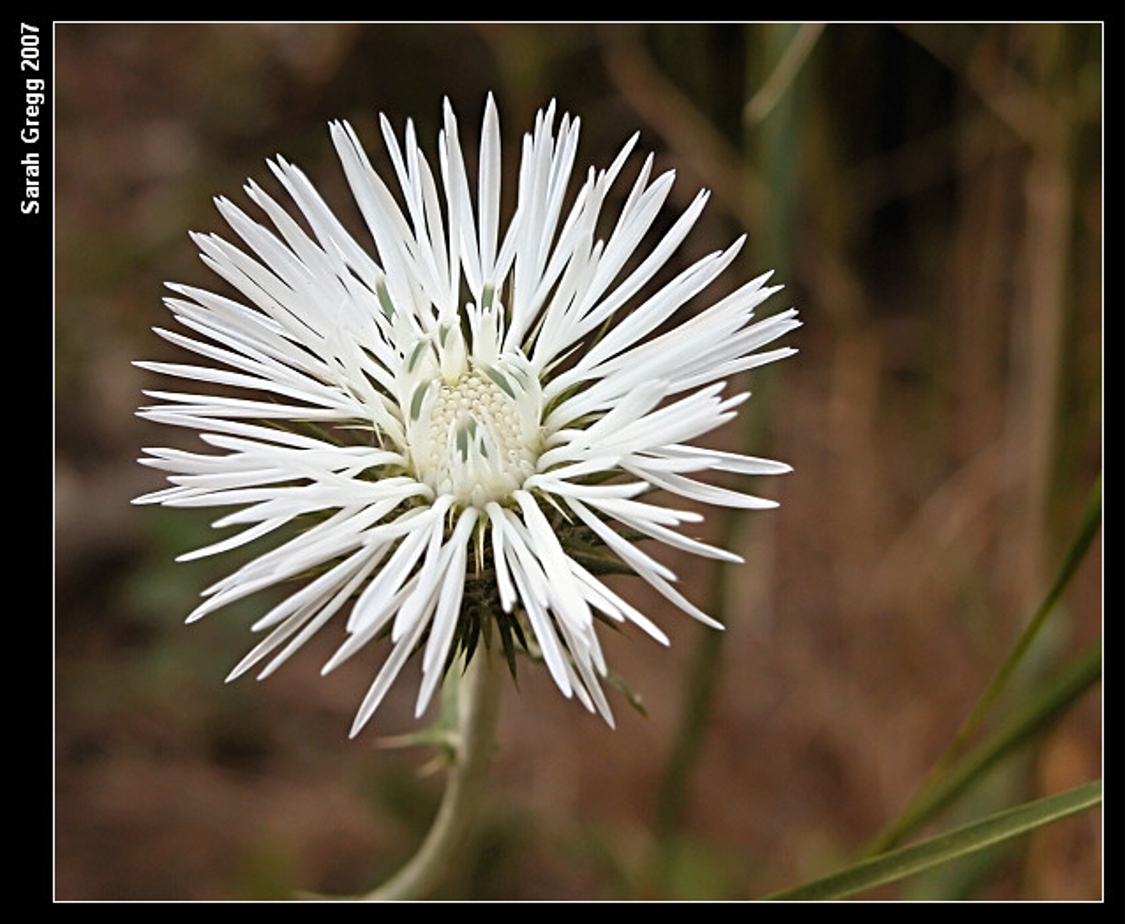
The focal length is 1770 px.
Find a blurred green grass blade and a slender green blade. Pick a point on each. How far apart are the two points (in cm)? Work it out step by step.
Blurred green grass blade: at (993, 690), depth ≈ 11.1 cm
Slender green blade: at (944, 847), depth ≈ 10.1 cm
Difference in the image plane ≈ 0.9 cm
Depth difference = 11.1 - 10.1 = 1.0 cm
Total distance = √(difference in the image plane² + depth difference²) = √(0.9² + 1.0²) = 1.3 cm
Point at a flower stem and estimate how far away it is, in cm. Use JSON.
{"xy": [457, 783], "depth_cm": 10.8}
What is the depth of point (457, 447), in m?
0.099
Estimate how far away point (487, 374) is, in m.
0.103
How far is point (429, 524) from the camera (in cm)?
9.6
